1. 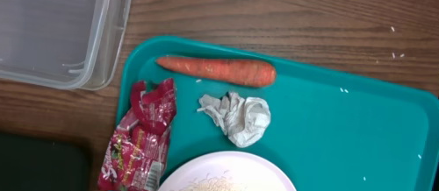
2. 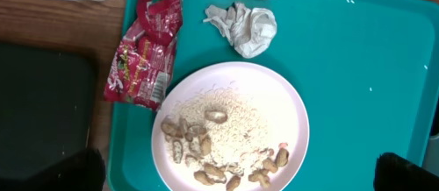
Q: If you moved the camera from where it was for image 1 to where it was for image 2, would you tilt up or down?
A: down
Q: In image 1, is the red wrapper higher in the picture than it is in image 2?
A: no
